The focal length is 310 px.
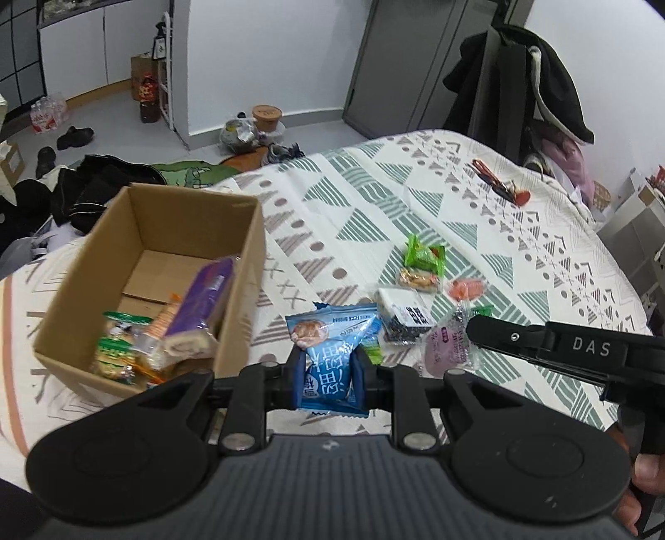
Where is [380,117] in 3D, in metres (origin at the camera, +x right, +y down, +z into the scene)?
(0.264, -0.838, 1.463)

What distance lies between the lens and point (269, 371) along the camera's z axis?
0.10m

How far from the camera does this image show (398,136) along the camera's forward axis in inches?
24.14

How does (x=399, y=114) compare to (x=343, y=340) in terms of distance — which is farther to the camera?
(x=399, y=114)

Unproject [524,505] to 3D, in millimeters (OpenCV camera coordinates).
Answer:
(34, 40, 35)

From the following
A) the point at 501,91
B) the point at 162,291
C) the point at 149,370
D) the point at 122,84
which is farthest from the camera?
the point at 122,84

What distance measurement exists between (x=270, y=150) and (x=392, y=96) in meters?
0.71

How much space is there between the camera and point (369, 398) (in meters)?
0.10

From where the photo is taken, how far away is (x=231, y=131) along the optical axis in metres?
1.14

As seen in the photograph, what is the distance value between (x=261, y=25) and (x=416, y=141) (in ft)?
3.09

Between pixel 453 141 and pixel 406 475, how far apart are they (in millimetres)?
774

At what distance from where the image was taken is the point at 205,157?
1194 mm

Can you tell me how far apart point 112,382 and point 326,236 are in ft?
0.97

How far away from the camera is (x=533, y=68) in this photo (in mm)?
562

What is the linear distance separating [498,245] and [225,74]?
1.23 metres

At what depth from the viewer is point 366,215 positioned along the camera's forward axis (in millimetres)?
437

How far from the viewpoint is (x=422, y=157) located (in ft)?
1.90

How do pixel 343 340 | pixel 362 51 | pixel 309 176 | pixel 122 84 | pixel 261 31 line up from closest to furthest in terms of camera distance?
pixel 343 340
pixel 309 176
pixel 261 31
pixel 362 51
pixel 122 84

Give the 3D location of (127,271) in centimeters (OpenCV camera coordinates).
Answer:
(-22.5, -0.6, 29.3)

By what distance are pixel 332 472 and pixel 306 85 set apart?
163.8cm

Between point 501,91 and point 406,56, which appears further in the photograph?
point 406,56

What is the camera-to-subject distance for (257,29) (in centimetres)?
95.5

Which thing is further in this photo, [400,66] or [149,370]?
[400,66]
